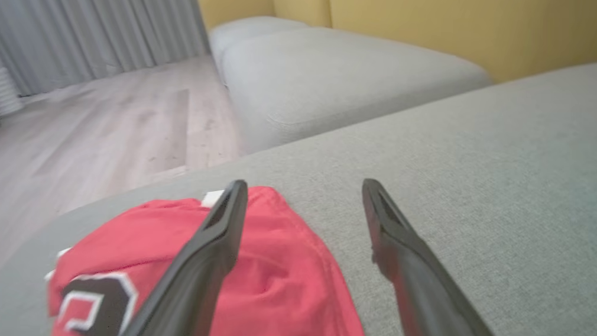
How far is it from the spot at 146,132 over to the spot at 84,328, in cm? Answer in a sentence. They're about 154.5cm apart.
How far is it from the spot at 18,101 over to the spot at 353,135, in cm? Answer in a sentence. They're about 318.0cm apart.
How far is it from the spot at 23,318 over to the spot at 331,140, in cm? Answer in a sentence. They're about 35.4cm apart.
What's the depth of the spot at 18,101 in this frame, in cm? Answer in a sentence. I'd estimate 237.6cm.
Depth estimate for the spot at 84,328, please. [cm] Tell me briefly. Around 14.9cm.
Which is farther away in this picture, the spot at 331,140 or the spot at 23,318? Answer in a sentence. The spot at 331,140, it's more distant.
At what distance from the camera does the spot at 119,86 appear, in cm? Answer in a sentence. The camera is 257.3cm from the spot at 119,86.
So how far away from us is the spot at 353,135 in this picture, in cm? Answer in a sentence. I'd say 39.2cm.
